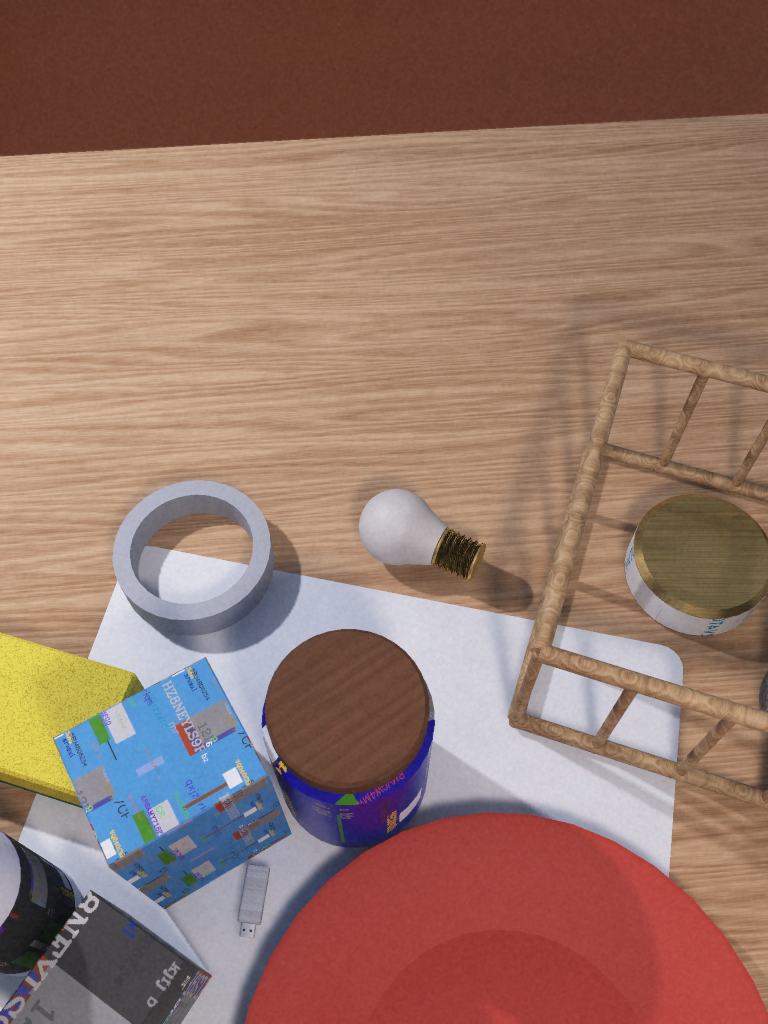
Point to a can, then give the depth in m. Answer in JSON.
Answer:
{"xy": [698, 564], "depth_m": 0.600}

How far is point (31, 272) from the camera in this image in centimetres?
76.2

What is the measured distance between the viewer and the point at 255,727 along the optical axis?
587mm

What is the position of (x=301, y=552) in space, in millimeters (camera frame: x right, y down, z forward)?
(-53, 26, 643)

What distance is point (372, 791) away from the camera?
0.460 meters

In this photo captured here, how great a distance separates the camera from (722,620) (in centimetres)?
59.0

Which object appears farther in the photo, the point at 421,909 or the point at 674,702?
the point at 421,909

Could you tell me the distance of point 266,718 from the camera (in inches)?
18.19

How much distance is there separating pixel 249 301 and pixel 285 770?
39.9 cm

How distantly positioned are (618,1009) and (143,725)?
28.3 cm

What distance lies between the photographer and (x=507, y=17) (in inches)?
86.30

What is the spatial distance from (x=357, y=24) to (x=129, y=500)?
1853mm

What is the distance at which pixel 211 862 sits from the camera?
51.2cm

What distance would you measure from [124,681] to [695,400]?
371 millimetres

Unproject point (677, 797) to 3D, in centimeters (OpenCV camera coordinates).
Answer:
(16.6, 16.2, 56.6)

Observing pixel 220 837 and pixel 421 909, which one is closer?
pixel 220 837

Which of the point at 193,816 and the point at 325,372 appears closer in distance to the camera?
the point at 193,816

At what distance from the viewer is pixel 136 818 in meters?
0.438
